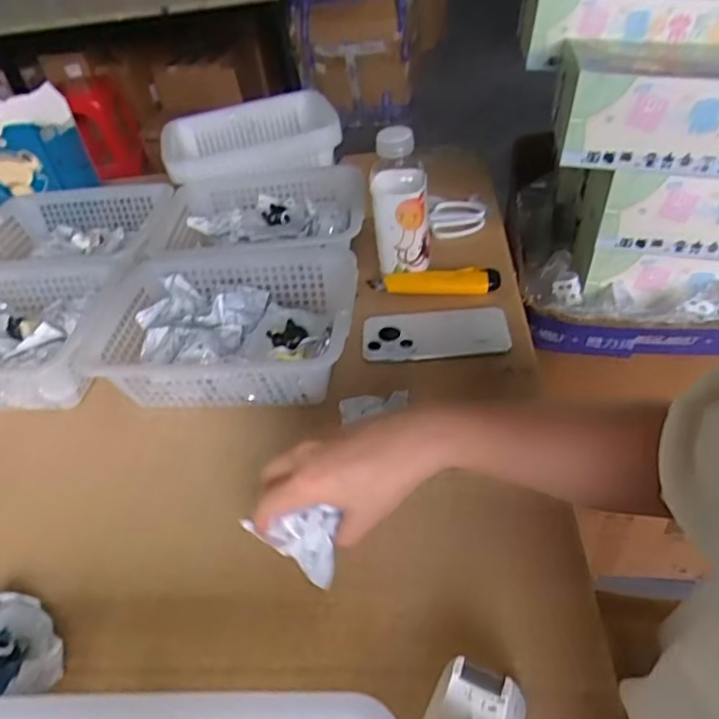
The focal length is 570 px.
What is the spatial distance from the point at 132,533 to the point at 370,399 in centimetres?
24.6

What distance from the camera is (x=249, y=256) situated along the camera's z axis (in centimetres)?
67.3

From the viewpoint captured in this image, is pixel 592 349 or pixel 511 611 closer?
pixel 511 611

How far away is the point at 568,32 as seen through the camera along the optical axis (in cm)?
81.2

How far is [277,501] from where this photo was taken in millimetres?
400

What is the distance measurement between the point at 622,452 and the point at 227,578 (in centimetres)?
31.7

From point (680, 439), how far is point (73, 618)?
1.529ft

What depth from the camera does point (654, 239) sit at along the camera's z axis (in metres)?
0.67

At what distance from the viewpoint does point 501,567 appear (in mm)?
444

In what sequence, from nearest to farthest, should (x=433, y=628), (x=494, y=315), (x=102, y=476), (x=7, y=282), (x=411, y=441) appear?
(x=411, y=441) → (x=433, y=628) → (x=102, y=476) → (x=494, y=315) → (x=7, y=282)

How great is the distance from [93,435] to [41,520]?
99mm

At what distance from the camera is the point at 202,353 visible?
570 mm

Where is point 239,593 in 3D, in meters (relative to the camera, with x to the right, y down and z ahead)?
(-0.094, 0.184, 0.451)

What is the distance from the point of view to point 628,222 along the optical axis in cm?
66.8

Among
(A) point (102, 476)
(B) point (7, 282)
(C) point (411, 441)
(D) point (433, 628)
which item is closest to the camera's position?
(C) point (411, 441)

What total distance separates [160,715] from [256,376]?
290 millimetres

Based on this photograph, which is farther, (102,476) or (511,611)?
(102,476)

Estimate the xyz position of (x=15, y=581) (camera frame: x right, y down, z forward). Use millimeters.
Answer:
(-290, 187, 483)

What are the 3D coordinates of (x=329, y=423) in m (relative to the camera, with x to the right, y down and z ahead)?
(-0.031, 0.066, 0.585)

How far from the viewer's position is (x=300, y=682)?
40.2 centimetres

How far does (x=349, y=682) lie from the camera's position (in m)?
0.40

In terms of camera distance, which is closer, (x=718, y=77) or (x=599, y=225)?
(x=718, y=77)

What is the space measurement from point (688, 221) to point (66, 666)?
742mm
